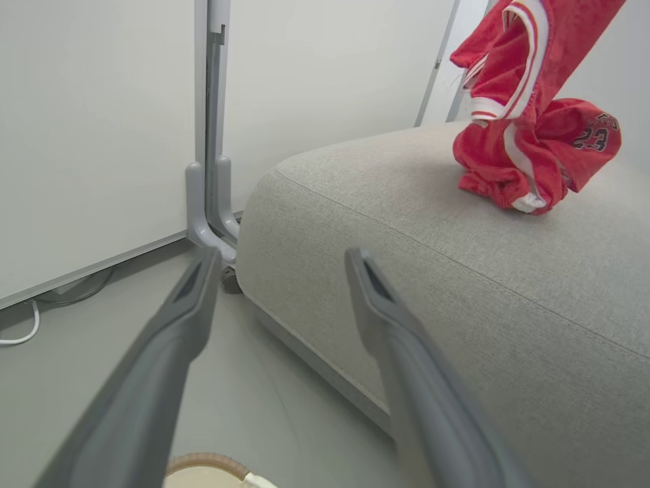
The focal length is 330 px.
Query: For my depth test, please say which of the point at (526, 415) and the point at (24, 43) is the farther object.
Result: the point at (24, 43)
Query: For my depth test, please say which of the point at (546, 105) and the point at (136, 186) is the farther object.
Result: the point at (136, 186)
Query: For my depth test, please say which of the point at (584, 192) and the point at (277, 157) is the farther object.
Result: the point at (277, 157)
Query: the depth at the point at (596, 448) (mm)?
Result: approximately 290 mm
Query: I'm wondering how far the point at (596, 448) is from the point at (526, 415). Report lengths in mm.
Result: approximately 55 mm
